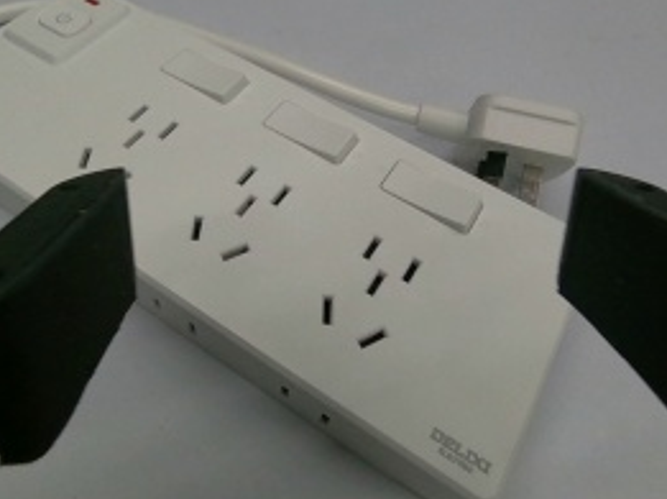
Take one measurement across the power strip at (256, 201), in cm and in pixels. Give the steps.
Real size ≈ 8.8 cm
Opposite edges: (176, 326), (322, 101)
Size in pixels = √((322 - 176)² + (326 - 101)²) = 268 px
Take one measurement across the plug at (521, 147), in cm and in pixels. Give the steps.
Real size ≈ 3.6 cm
Opposite edges: (466, 131), (574, 163)
Size in pixels = √((574 - 466)² + (163 - 131)²) = 113 px
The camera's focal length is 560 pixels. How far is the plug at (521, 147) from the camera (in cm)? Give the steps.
Depth = focal length · real size / size in pixels = 560 · 3.6 / 113 = 17.8 cm
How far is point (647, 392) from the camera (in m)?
0.166
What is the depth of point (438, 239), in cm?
16.3
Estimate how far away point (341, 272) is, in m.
0.155
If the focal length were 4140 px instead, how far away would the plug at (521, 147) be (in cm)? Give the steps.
Depth = focal length · real size / size in pixels = 4140 · 3.6 / 113 = 131.9 cm
